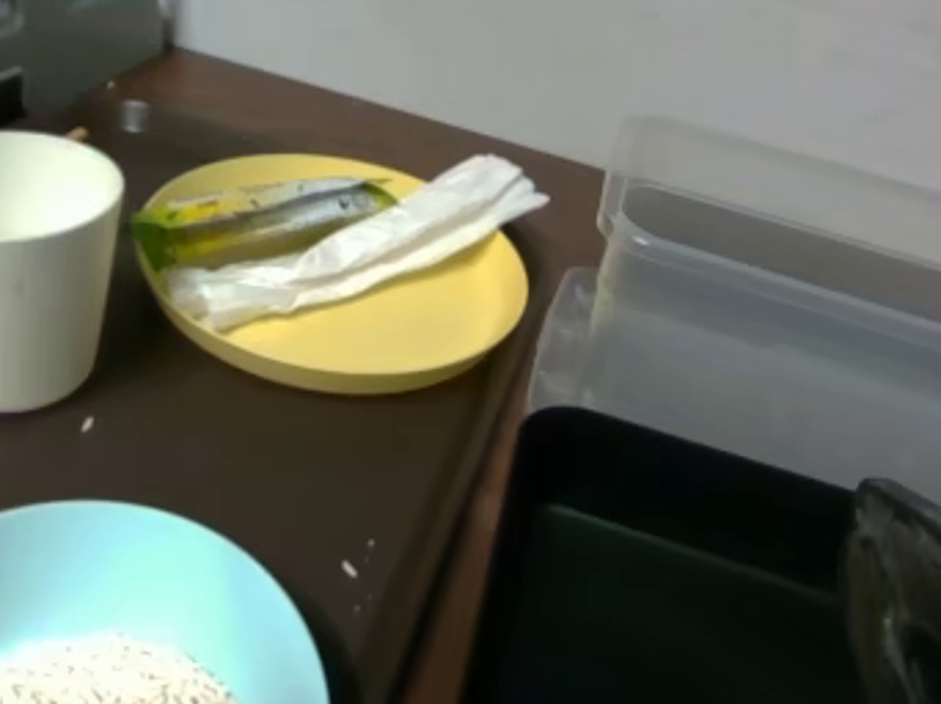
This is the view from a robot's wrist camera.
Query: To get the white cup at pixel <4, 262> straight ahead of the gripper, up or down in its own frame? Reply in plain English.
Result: In the tool frame, pointing straight at the white cup at pixel <4, 262> requires the gripper to move down.
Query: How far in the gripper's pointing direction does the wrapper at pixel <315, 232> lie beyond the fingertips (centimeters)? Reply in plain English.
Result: Along the gripper's pointing direction, the wrapper at pixel <315, 232> lies ahead of the fingertips by 32.3 centimeters.
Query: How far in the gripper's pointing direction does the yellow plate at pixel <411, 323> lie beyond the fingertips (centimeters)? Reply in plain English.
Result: Along the gripper's pointing direction, the yellow plate at pixel <411, 323> lies ahead of the fingertips by 28.4 centimeters.
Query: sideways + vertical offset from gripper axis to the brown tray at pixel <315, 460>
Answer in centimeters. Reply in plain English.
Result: In the gripper's own frame, pointing the fingers straight at the brown tray at pixel <315, 460> calls for a shift of 2.8 centimeters to the left and 14.4 centimeters down.
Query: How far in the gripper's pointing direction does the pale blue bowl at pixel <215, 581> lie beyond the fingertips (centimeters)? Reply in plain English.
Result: Along the gripper's pointing direction, the pale blue bowl at pixel <215, 581> lies ahead of the fingertips by 11.4 centimeters.
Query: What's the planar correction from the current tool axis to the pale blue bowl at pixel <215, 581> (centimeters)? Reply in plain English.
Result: To line the gripper up with the pale blue bowl at pixel <215, 581> in its own frame, it should move 4.9 centimeters to the left and 12.2 centimeters down.
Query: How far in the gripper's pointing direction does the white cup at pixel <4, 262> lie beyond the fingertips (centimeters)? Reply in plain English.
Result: Along the gripper's pointing direction, the white cup at pixel <4, 262> lies ahead of the fingertips by 17.8 centimeters.
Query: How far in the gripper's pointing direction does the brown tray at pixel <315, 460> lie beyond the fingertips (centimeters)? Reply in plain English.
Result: Along the gripper's pointing direction, the brown tray at pixel <315, 460> lies ahead of the fingertips by 19.4 centimeters.
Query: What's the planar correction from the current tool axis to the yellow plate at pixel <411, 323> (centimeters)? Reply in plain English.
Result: The alignment correction needed for the yellow plate at pixel <411, 323> in the tool frame is 0.9 centimeters to the right and 13.8 centimeters down.
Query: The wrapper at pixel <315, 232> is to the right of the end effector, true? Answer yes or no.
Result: no
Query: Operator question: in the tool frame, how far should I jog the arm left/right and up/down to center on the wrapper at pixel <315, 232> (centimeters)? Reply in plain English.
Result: Aligning the claw with the wrapper at pixel <315, 232> in the gripper frame takes 3.8 centimeters to the left and 11.0 centimeters down.
